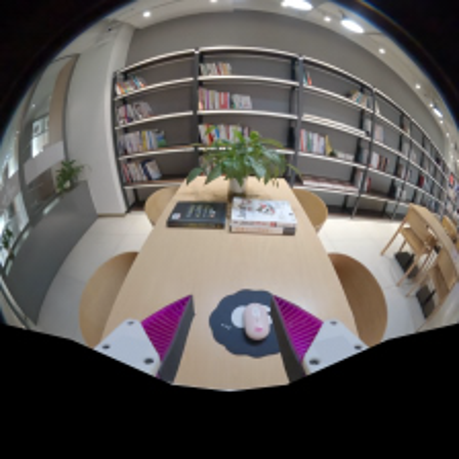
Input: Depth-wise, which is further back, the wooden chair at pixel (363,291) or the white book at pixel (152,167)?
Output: white book
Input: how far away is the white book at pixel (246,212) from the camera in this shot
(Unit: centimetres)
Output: 74.7
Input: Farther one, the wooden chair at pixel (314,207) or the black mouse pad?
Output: wooden chair
